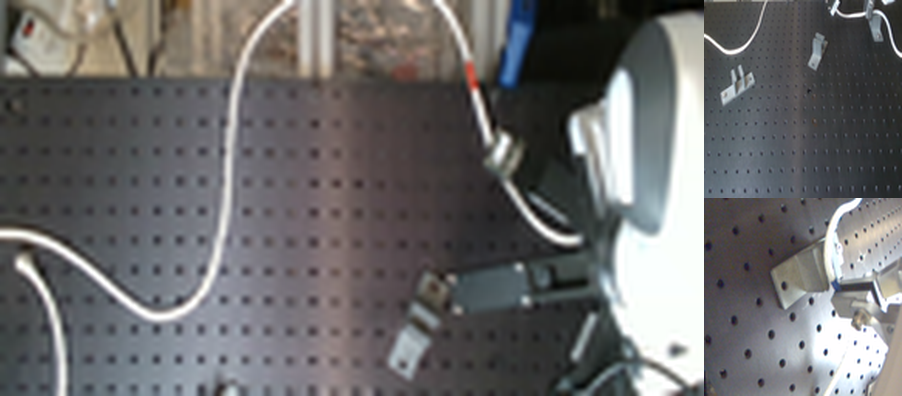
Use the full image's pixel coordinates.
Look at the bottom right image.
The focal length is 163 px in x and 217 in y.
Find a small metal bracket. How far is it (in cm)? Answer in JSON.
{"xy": [800, 274], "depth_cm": 15.6}
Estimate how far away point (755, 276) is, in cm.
13.4
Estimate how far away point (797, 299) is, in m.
0.159
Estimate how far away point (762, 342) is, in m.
0.138
